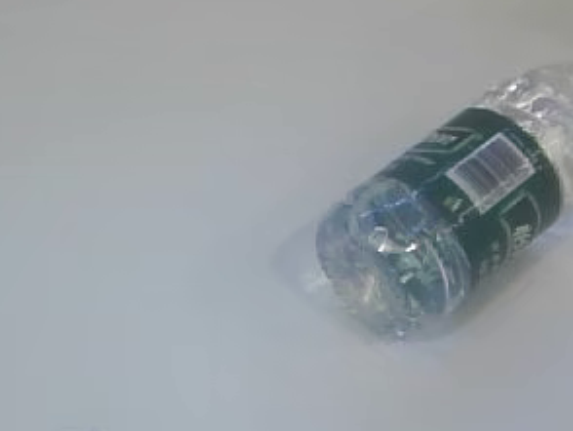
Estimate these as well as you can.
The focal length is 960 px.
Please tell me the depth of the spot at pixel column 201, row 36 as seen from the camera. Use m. ~0.495 m.
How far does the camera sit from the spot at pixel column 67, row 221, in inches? ~16.7 in.
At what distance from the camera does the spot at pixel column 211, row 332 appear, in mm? ~383 mm.
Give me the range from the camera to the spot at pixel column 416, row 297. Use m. ~0.341 m.
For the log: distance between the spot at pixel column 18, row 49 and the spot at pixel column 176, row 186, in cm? ~12.8 cm.
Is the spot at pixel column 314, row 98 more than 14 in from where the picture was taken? Yes.
